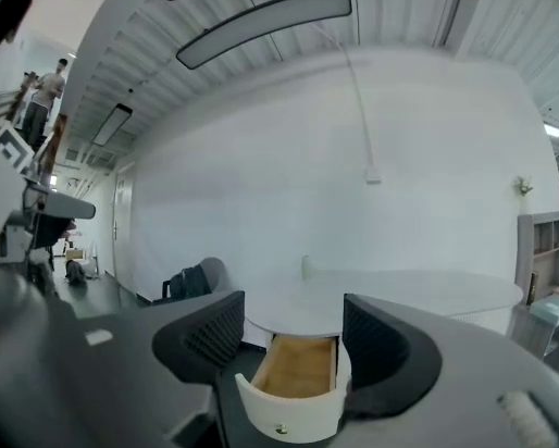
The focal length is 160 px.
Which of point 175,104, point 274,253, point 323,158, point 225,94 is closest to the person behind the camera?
point 323,158

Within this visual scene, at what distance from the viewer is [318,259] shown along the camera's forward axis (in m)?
0.99

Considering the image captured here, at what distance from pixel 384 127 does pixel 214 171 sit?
1.32 metres

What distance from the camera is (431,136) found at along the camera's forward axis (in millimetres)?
705

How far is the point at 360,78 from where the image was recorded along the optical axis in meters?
0.85

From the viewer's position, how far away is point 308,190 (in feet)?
3.32

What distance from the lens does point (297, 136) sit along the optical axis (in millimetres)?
1038

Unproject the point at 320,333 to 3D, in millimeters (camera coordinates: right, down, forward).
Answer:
(105, 299, 394)

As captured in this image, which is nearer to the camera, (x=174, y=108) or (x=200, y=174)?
(x=200, y=174)

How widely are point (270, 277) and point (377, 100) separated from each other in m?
1.45

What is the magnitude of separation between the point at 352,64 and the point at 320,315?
1649 millimetres

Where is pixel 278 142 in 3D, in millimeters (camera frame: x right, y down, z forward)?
(-10, -580, 1090)

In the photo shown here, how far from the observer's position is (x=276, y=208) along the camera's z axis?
1.09 meters

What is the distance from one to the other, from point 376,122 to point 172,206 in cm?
191.1

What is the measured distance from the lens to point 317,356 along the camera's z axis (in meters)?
0.52

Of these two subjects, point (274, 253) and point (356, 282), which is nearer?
point (356, 282)

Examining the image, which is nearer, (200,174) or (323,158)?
(323,158)

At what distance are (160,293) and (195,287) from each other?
904mm

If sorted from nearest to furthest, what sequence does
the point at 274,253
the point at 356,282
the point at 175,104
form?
1. the point at 356,282
2. the point at 274,253
3. the point at 175,104

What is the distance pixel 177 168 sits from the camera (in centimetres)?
150.4

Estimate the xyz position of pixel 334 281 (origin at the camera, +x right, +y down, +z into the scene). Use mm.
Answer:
(277, 297, 791)

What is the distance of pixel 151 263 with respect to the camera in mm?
1685

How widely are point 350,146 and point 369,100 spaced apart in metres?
0.40
